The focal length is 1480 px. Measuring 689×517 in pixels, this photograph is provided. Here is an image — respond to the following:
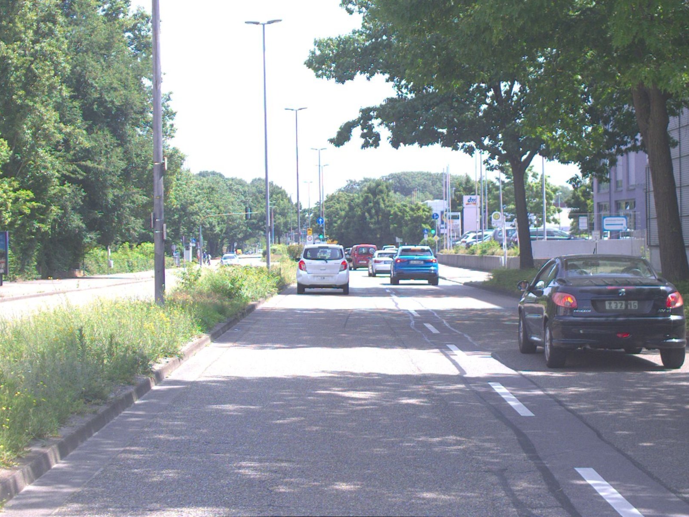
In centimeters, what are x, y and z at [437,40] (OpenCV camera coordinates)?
(166, -388, 2644)

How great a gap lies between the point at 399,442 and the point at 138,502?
3.40 meters

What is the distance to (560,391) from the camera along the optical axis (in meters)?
16.4

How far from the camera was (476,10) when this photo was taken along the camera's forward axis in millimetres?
26205

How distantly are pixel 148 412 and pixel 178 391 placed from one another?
2.04 m

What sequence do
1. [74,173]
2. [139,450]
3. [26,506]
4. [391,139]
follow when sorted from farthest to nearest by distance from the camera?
[74,173]
[391,139]
[139,450]
[26,506]

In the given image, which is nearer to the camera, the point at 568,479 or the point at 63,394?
the point at 568,479

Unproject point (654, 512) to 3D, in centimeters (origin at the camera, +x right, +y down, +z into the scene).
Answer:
(186, 152, 890)

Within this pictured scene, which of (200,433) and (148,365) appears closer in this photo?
(200,433)

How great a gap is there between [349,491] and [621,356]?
7799 mm

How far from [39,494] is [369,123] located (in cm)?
4049

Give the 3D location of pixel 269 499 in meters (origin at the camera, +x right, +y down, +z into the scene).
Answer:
(-0.46, 1.48, 9.08)

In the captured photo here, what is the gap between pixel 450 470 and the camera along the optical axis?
414 inches

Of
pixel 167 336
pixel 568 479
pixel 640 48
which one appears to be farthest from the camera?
pixel 640 48

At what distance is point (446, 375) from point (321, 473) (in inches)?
322

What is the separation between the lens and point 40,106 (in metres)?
69.7

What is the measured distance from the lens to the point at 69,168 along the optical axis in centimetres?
7143

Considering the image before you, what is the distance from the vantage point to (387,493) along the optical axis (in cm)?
944

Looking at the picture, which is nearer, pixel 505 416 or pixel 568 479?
pixel 568 479

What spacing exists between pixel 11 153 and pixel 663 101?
39.8 meters

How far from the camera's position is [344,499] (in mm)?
9195

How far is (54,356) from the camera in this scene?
1350 centimetres

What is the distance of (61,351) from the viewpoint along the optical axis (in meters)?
15.1
